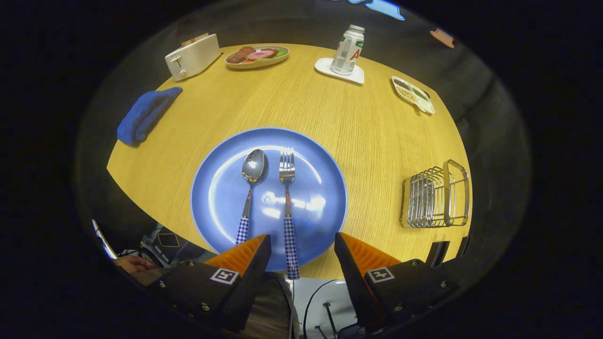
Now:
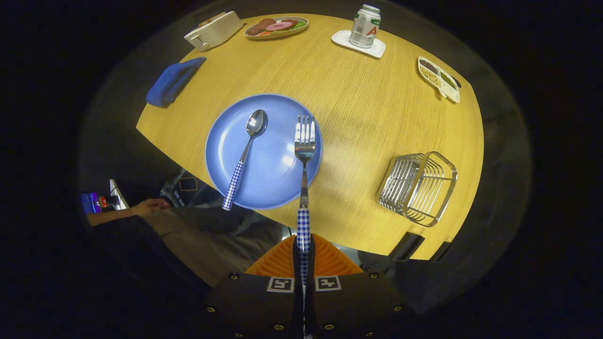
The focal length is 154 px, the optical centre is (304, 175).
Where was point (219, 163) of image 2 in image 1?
[212, 220]
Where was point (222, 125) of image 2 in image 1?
[210, 169]
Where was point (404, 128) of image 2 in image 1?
[404, 150]
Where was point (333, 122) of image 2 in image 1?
[342, 156]
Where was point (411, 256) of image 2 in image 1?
[443, 260]
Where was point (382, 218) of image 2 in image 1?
[410, 239]
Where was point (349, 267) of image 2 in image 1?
on the gripper
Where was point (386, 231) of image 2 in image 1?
[416, 249]
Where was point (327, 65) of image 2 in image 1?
[316, 96]
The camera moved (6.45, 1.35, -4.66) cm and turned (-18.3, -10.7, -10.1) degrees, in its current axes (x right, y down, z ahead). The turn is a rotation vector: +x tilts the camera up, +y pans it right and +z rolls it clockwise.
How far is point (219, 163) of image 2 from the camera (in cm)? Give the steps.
Same point in image 1: (212, 220)
Lens distortion: too large to triangulate
Depth ≈ 25.4 cm
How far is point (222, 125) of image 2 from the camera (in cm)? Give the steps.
Same point in image 1: (210, 169)
Lens distortion: too large to triangulate
Depth ≈ 24.2 cm
